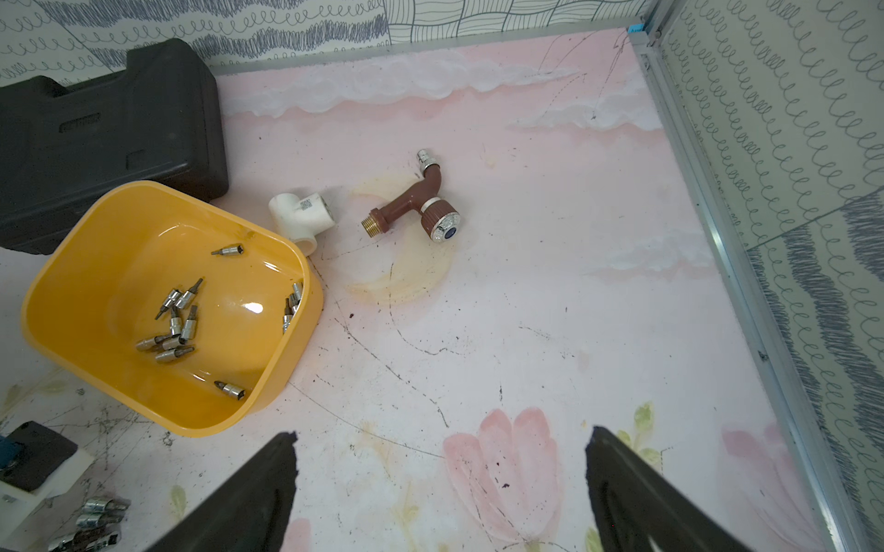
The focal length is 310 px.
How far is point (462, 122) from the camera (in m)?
0.39
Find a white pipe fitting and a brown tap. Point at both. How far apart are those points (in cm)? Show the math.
White pipe fitting: at (302, 217), depth ≈ 32.3 cm
Brown tap: at (440, 219), depth ≈ 31.3 cm
Offset across the image ≈ 14.4 cm
Depth offset = 32.3 - 31.3 = 1.0 cm
Distance = √(offset across the image² + depth offset²) = √(14.4² + 1.0²) = 14.4 cm
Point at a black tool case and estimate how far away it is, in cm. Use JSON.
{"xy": [130, 125], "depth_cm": 33.0}
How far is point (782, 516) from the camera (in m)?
0.26
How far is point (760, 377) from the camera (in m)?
0.29
